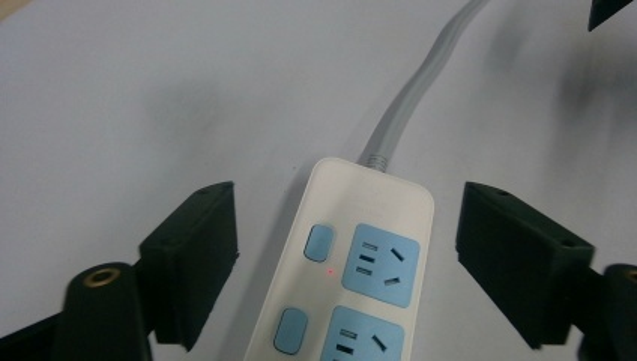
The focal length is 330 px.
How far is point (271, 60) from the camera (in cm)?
24.9
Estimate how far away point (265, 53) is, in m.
0.251
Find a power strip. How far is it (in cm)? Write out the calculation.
Location: (338, 312)
Endpoints: (281, 256), (418, 301)
Span in pixels = √((418 - 281)² + (301 - 256)²) = 144 px
Physical span ≈ 7.0 cm
Distance = focal length · physical span / span in pixels = 330 · 7.0 / 144 = 16.0 cm
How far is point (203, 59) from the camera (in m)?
0.243
